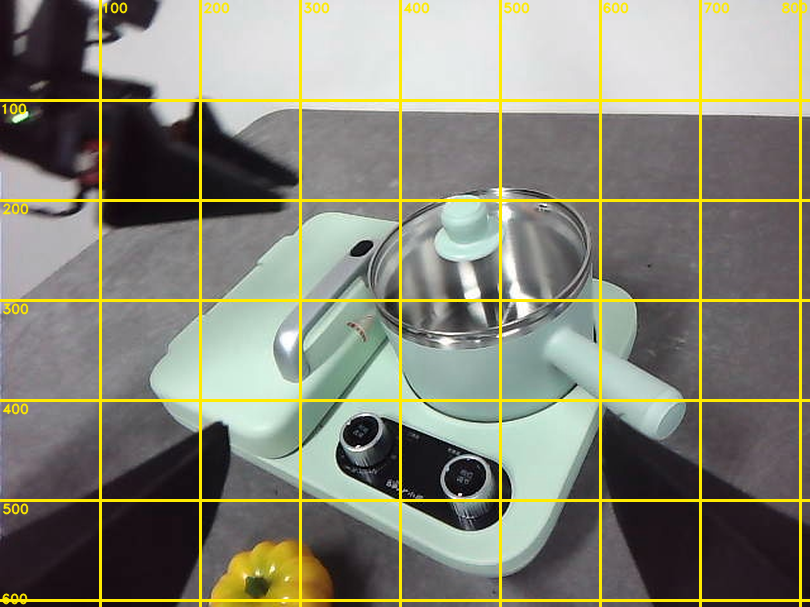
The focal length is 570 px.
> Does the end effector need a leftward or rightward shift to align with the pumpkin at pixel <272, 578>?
Left.
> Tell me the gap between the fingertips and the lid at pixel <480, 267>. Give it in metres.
~0.276 metres.
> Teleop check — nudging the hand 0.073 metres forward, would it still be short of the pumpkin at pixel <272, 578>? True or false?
True.
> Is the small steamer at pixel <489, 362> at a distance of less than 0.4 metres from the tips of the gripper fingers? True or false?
True.
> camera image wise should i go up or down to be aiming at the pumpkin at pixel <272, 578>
Down.
